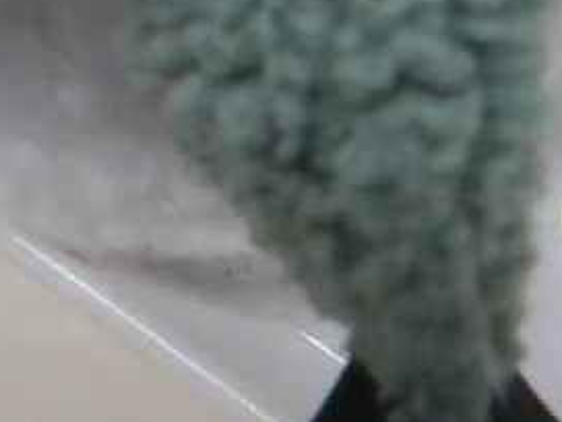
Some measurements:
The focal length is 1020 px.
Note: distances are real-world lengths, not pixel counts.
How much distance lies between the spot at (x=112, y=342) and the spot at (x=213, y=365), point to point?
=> Around 2.2 cm
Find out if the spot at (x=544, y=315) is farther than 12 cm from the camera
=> Yes
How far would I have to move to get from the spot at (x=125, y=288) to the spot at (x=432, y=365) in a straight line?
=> Around 13.4 cm
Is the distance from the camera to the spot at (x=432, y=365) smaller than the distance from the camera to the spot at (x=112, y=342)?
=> Yes
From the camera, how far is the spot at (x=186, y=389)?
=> Around 20.9 cm
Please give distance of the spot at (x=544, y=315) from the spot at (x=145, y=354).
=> Around 8.1 cm
